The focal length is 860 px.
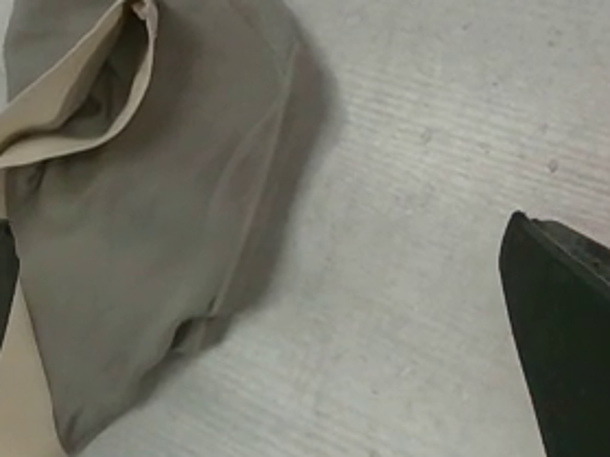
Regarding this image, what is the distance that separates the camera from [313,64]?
39.0 centimetres

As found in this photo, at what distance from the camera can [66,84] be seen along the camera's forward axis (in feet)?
1.28

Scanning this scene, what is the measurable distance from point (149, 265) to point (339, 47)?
0.14 meters

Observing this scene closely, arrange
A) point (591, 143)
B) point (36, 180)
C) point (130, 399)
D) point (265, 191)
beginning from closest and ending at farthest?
point (591, 143)
point (265, 191)
point (130, 399)
point (36, 180)

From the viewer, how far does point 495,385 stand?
1.127 ft

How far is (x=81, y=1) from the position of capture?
0.42 m

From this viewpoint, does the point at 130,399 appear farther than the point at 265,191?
Yes

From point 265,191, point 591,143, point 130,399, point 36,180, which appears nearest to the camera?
point 591,143

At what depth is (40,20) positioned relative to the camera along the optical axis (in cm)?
42.2

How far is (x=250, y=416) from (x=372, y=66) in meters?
0.16

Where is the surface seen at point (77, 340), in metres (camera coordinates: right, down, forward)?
(-0.109, 0.052, 0.415)

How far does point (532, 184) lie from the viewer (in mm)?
347

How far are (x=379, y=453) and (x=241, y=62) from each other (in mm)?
176

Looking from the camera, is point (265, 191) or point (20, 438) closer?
point (265, 191)

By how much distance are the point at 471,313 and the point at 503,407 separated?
0.120 feet

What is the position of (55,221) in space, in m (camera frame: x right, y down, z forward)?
(-0.123, -0.004, 0.421)

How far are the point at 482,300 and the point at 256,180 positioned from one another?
0.10 meters

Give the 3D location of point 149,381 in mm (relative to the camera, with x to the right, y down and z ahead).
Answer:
(-71, 69, 401)

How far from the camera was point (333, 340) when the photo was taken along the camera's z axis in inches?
14.57

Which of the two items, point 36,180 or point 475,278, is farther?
point 36,180

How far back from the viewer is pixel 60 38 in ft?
1.39

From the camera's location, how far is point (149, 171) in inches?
15.92

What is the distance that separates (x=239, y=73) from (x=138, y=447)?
17.5cm
